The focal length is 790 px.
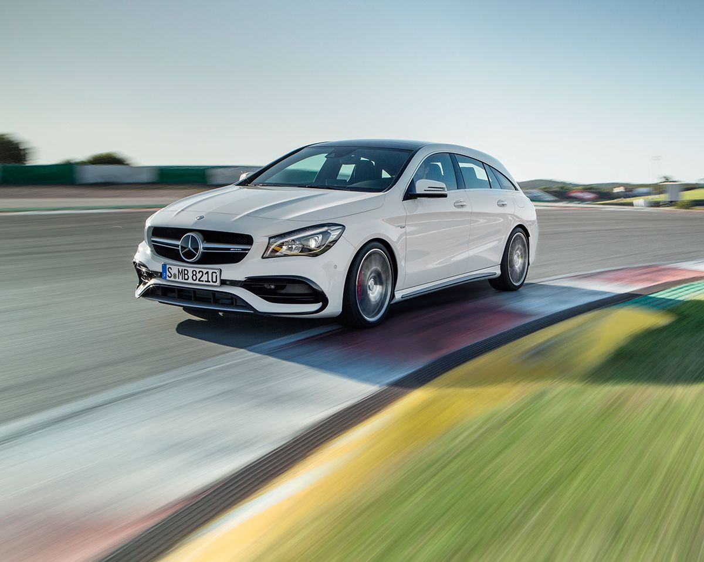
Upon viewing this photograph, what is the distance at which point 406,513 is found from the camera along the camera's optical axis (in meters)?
2.75

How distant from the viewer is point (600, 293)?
8500 mm

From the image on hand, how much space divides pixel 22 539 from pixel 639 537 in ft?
6.89

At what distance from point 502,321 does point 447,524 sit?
4.42 metres

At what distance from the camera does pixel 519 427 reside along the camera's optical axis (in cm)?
371

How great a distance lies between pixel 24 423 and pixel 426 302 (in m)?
4.58

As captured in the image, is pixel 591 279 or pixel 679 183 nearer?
pixel 591 279

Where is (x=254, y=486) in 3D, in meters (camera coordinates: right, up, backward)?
(-0.39, -0.84, -3.20)

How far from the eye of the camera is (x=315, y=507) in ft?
9.43

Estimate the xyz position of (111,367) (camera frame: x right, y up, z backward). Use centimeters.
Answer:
(-154, -55, -505)

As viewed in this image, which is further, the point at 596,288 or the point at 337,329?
the point at 596,288

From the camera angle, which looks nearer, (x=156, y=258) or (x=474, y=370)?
(x=474, y=370)

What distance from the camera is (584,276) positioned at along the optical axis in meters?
10.0

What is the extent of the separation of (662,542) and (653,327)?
3980 millimetres

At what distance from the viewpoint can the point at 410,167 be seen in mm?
7000

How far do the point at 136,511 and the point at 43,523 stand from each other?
13.1 inches

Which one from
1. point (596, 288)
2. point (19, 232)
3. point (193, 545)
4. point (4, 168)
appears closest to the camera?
point (193, 545)

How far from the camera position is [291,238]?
5738mm

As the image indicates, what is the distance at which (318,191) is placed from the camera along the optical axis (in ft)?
21.7

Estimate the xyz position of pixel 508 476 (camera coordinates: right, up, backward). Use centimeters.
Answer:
(61, -76, -308)

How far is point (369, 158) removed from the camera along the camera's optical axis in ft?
23.7

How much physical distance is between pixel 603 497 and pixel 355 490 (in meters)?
0.91

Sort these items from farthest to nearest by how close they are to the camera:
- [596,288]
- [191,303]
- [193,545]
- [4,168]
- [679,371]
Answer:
[4,168]
[596,288]
[191,303]
[679,371]
[193,545]
